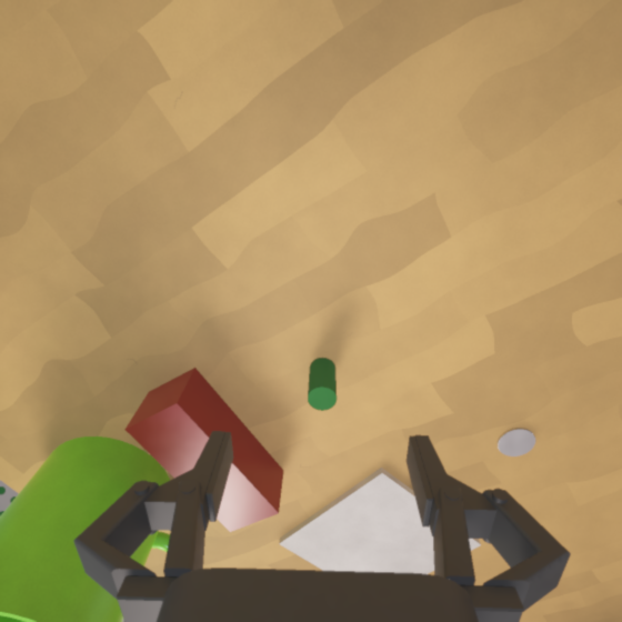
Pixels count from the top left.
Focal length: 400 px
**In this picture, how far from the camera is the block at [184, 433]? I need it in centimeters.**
The block at [184, 433] has a depth from the camera of 21.5 centimeters.

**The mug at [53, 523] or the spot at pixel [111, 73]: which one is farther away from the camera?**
Between the mug at [53, 523] and the spot at pixel [111, 73], the more distant from the lens is the mug at [53, 523].

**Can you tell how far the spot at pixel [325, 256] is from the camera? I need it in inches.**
Relative to the camera, the spot at pixel [325, 256] sits at a depth of 7.9 inches.

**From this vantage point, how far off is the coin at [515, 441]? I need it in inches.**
Seen from the camera, the coin at [515, 441] lies at a depth of 9.8 inches.

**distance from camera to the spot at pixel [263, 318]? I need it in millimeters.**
Seen from the camera, the spot at pixel [263, 318] lies at a depth of 219 millimeters.

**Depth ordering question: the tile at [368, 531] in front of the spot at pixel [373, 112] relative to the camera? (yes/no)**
No.

